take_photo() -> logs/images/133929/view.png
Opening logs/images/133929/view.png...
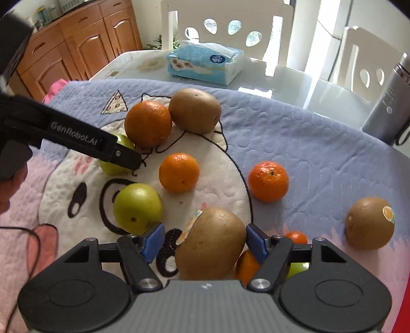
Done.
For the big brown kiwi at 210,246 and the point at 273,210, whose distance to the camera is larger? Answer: point at 273,210
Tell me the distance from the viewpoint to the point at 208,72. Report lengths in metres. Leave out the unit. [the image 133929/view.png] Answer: 0.311
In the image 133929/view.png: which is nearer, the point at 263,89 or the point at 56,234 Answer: point at 56,234
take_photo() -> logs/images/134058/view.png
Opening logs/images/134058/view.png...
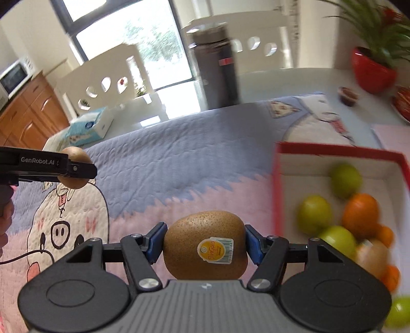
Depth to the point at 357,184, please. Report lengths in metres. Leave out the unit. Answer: 0.192
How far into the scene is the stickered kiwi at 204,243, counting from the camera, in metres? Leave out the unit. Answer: 0.104
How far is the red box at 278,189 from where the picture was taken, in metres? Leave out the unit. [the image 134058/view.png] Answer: 0.192
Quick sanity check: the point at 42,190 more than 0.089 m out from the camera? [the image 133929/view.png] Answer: yep
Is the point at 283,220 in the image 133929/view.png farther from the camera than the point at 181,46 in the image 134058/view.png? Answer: nope
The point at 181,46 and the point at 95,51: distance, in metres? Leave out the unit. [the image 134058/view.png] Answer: 0.859
